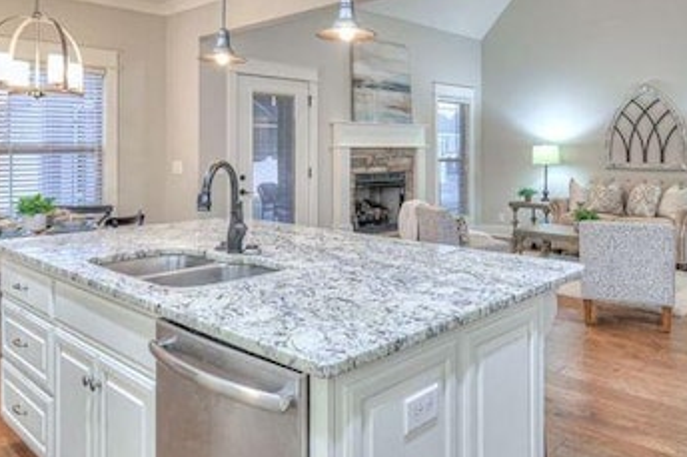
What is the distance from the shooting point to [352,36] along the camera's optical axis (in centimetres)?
241

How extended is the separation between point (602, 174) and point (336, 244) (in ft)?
18.7

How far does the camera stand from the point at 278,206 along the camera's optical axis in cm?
630

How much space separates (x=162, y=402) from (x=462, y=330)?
831mm

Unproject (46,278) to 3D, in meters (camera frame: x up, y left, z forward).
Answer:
(-0.17, 1.11, 2.48)

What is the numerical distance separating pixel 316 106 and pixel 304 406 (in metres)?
5.36

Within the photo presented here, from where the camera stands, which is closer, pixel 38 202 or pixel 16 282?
pixel 16 282

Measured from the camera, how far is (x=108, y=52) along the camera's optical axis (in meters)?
5.37

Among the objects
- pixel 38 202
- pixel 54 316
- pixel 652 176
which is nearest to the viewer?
pixel 54 316

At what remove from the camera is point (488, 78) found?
27.8 ft

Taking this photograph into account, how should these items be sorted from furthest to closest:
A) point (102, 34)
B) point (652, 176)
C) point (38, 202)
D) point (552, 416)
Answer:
point (652, 176) > point (102, 34) > point (38, 202) > point (552, 416)

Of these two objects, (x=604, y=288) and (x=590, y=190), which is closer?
(x=604, y=288)

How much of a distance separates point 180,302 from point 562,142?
6.95 m

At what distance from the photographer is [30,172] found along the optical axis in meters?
5.17

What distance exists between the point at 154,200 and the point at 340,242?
356 centimetres

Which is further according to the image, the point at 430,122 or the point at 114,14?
the point at 430,122

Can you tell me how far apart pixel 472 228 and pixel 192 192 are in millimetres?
4557

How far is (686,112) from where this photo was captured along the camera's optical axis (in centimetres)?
654

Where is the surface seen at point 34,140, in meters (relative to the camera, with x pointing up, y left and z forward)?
(0.74, 2.47, 5.14)

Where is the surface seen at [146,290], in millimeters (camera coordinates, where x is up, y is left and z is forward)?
(-172, 575, 1916)

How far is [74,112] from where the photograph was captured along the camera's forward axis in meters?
5.34

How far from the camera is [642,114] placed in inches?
273

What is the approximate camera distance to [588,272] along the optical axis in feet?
14.3
